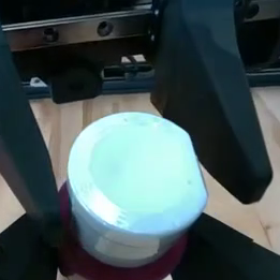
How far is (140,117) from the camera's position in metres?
0.074

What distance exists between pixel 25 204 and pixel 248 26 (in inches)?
4.98

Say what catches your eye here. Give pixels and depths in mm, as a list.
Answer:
- cap (136,187): 63 mm

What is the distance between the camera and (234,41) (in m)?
0.106

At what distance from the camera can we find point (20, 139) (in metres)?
0.075

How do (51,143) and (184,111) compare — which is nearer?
(184,111)

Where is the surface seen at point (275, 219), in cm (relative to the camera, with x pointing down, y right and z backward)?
(7.8, 13.0, -36.4)

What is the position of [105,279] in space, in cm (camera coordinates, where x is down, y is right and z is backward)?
(3.0, -0.8, -7.4)

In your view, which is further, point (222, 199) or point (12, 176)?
point (222, 199)

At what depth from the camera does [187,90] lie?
4.40 inches

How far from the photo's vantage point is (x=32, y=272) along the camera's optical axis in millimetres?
65

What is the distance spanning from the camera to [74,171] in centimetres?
6.3

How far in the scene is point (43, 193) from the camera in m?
0.071

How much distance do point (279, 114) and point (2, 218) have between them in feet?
1.284

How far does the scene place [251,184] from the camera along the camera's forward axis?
0.085 meters

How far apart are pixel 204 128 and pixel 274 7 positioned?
3.02 inches

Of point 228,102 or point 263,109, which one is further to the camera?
point 263,109
